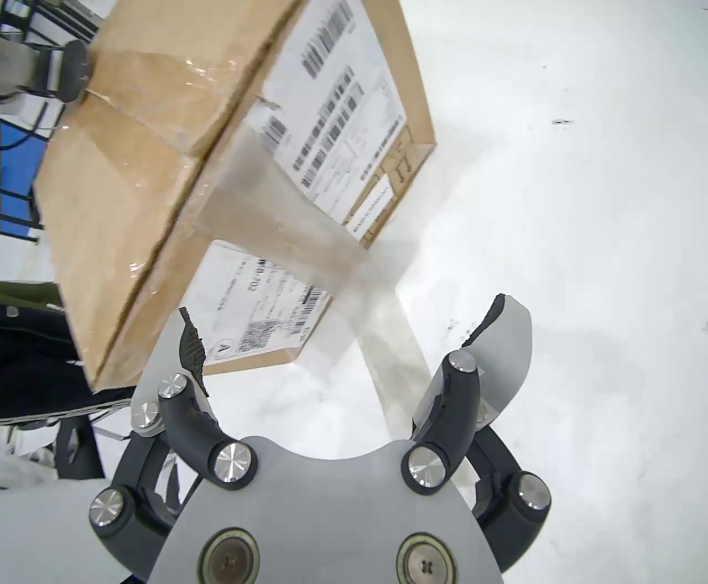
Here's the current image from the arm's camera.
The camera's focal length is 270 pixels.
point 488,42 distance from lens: 21.2 centimetres.
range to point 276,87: 10.8 centimetres.
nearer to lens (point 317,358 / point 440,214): Point 440,214.
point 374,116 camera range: 14.9 centimetres.
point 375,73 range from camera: 13.2 centimetres.
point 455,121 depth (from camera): 21.8 centimetres.
